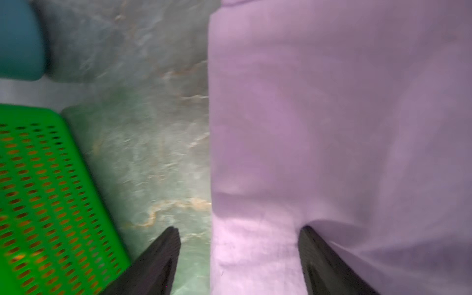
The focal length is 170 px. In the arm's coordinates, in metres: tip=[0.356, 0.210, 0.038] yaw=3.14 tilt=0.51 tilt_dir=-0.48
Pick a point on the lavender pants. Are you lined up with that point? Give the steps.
Lavender pants: at (332, 128)
Going straight down, the gripper lands at: (250, 217)
Offset right in the picture ~ 0.042 m
Offset up in the picture ~ 0.060 m
Picture right, in the arm's axes = (cos(yaw), sin(yaw)) = (cos(3.14), sin(3.14)) = (-1.000, 0.002)
Picture up, in the arm's axes = (-sin(yaw), cos(yaw)) = (-0.002, -1.000)
Move = offset right * picture right + offset up * picture up = 0.042 * (-1.000, 0.002) + 0.060 * (-0.002, -1.000) = (-0.042, -0.060) m
New position = tip + move = (0.356, 0.210) + (-0.042, -0.060) = (0.314, 0.150) m
Length of the move = sqrt((-0.042)**2 + (-0.060)**2) = 0.073 m
Lined up (within 0.02 m)? 0.073 >= 0.02, so no
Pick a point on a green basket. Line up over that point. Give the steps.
Green basket: at (51, 179)
Going straight down, the gripper lands at: (250, 217)
Offset right in the picture ~ -0.224 m
Offset up in the picture ~ -0.006 m, after correcting for the viewing angle (in raw pixels, the point is above the landing spot)
Picture right, in the arm's axes = (cos(yaw), sin(yaw)) = (cos(3.14), sin(3.14)) = (-1.000, 0.002)
Picture up, in the arm's axes = (-sin(yaw), cos(yaw)) = (-0.002, -1.000)
Move = offset right * picture right + offset up * picture up = -0.224 * (-1.000, 0.002) + (-0.006) * (-0.002, -1.000) = (0.224, 0.006) m
New position = tip + move = (0.356, 0.210) + (0.224, 0.006) = (0.580, 0.216) m
Length of the move = sqrt(0.224**2 + 0.006**2) = 0.224 m
Lined up to begin with (within 0.02 m)? 0.224 >= 0.02, so no
